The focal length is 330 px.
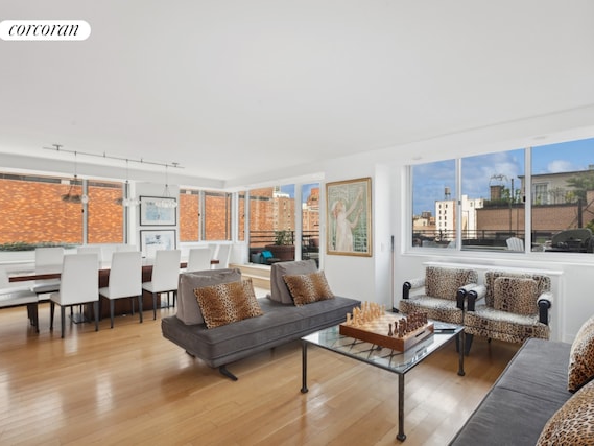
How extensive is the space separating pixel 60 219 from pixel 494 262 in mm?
7210

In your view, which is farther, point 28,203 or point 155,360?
point 28,203

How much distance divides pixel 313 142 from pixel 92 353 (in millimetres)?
3559

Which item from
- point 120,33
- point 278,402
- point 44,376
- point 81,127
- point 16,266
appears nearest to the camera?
point 120,33

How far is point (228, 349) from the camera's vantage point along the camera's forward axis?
2874mm

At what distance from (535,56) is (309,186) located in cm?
485

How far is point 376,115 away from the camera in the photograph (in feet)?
11.3

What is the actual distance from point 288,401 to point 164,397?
982mm

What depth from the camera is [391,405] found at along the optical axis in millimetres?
2442

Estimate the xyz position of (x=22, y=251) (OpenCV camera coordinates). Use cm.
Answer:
(-463, 48, 584)

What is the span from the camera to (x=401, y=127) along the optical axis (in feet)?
12.6

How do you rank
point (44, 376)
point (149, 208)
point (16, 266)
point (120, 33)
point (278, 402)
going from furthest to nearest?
1. point (149, 208)
2. point (16, 266)
3. point (44, 376)
4. point (278, 402)
5. point (120, 33)

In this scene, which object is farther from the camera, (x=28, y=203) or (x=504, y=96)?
(x=28, y=203)

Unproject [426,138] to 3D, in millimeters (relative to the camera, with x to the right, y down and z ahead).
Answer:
(1688, -1100, 4258)

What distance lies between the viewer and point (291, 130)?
3987 millimetres

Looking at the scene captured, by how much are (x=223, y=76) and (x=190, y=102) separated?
2.33ft

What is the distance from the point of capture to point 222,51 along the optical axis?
221 centimetres

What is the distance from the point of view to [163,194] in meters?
7.34

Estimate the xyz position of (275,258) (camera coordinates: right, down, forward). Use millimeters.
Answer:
(-495, 822, 7752)

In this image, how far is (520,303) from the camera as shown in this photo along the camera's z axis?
3.38 metres

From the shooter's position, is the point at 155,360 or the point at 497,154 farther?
the point at 497,154

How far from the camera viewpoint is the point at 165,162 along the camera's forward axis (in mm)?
6085

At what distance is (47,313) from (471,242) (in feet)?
20.7
